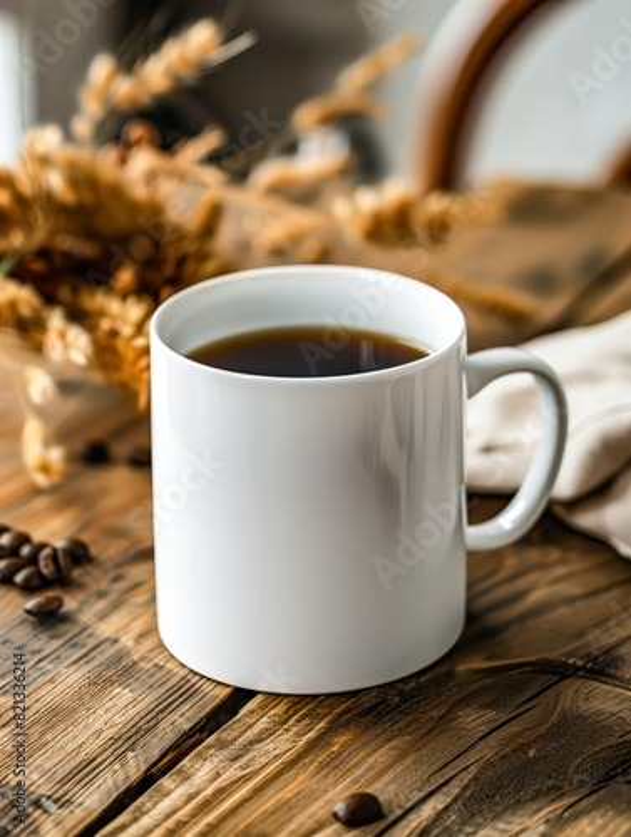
<question>Could you estimate how far the black coffee is from the camera?</question>
<answer>47.7 centimeters</answer>
<question>Tell me how far into the scene the scattered coffee bean near (359, 809) sits, measured from the camera.</question>
<answer>40.6 centimeters</answer>
<question>Not the pixel distance, the real one: how far is the black coffee near (307, 352) from the mug handle near (543, 452)?</question>
<answer>7.0 centimeters</answer>
<question>Check whether the mug handle lies at a greater depth than point (198, 49).</question>
<answer>no</answer>
<question>Please report the distance between the lens and the white ceramic mug.</question>
<answer>42.6 centimeters</answer>
<question>Not the pixel distance, the real one: how far is the white ceramic mug near (322, 484) from the scattered coffee bean near (359, 809)?</question>
<answer>7.9 centimeters</answer>
